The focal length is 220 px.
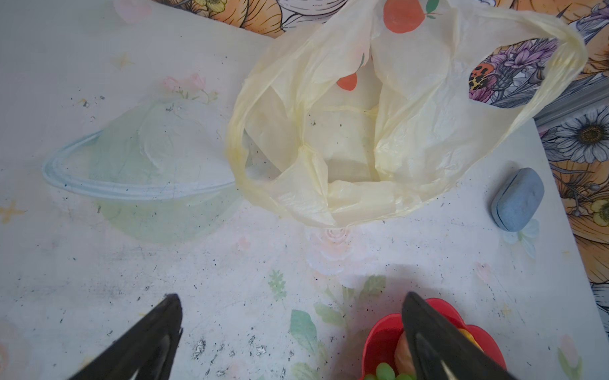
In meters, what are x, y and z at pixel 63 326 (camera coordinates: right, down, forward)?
(-0.243, 0.129, 0.219)

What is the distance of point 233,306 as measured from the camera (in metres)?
0.273

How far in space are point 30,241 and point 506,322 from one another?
667mm

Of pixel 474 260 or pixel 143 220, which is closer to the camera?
pixel 143 220

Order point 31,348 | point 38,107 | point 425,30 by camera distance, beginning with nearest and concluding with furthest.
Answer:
point 31,348 → point 38,107 → point 425,30

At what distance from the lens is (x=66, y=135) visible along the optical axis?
0.853 ft

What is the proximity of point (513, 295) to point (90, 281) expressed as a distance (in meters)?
0.629

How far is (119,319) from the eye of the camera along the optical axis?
0.235 metres

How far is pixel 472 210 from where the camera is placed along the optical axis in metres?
0.445

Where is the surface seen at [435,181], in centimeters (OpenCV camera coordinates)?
(19.1, -1.3, 33.8)

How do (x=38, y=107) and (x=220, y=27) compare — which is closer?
(x=38, y=107)

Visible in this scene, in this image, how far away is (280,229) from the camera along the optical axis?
316mm

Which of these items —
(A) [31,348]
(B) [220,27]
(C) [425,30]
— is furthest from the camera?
(B) [220,27]

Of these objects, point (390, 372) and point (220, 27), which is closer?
point (390, 372)

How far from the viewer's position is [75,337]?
220 mm

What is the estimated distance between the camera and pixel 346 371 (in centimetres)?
29.6

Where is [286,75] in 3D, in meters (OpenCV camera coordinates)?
(-0.019, -0.108, 0.220)

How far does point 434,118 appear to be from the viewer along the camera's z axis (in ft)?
1.231

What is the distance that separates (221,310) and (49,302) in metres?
0.169

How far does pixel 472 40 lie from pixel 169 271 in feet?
1.561

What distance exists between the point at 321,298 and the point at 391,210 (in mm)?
145

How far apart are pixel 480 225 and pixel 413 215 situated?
15.0cm

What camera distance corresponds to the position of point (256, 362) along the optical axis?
0.266m
